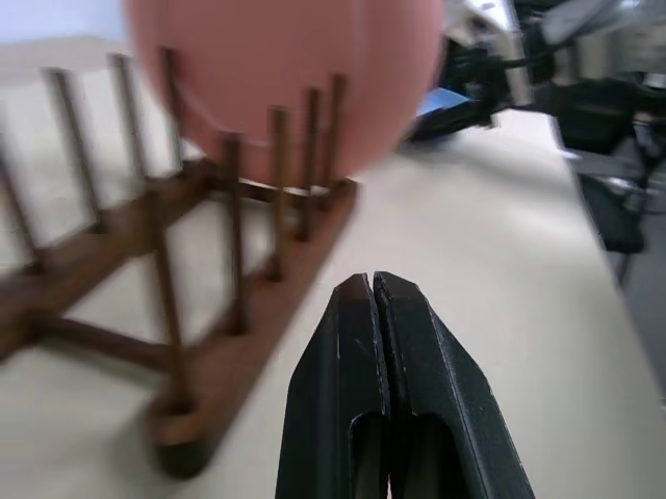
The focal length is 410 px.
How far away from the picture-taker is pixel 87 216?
26.2 centimetres

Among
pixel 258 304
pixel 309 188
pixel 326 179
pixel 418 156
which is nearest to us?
pixel 258 304

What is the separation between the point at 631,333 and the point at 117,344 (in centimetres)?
26.0

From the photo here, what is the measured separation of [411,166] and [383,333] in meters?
0.334

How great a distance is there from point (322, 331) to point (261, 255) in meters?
0.174

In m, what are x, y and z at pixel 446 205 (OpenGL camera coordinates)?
(0.092, 0.037, -0.330)

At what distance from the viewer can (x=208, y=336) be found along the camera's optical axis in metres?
0.168

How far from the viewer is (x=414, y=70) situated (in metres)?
0.222

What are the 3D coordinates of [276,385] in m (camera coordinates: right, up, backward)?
(-0.023, -0.056, -0.172)

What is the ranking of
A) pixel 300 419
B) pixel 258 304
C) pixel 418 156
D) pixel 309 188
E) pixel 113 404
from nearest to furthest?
pixel 300 419 < pixel 113 404 < pixel 258 304 < pixel 309 188 < pixel 418 156

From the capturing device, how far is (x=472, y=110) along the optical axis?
405 millimetres

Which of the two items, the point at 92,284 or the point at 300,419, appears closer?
the point at 300,419

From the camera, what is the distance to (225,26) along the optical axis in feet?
0.751

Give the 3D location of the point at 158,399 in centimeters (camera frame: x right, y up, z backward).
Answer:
(-6.0, -5.1, -14.1)

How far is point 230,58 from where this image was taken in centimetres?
23.8

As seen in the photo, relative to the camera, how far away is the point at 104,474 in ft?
0.443

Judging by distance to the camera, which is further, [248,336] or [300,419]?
[248,336]

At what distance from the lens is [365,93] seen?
228mm

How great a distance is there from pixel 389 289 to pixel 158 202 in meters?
0.058

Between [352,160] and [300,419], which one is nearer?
[300,419]

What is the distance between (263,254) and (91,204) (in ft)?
0.312

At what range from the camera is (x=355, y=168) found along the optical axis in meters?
0.270

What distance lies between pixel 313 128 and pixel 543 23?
303 mm
